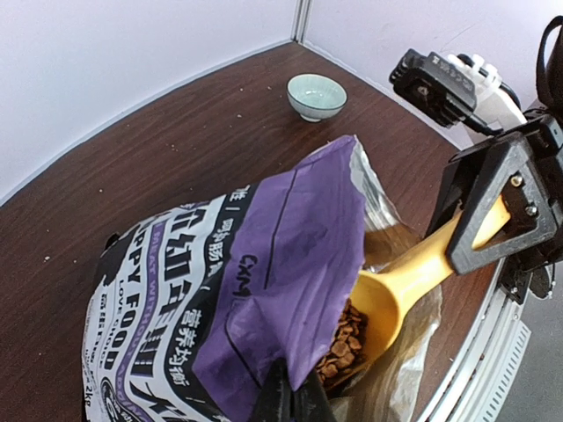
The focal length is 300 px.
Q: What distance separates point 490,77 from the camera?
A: 139 mm.
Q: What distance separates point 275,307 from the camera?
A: 91 mm.
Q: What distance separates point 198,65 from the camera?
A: 583 mm.
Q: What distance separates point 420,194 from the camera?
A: 492 mm.
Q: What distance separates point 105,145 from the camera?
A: 454 mm.
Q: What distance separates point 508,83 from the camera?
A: 457 mm.
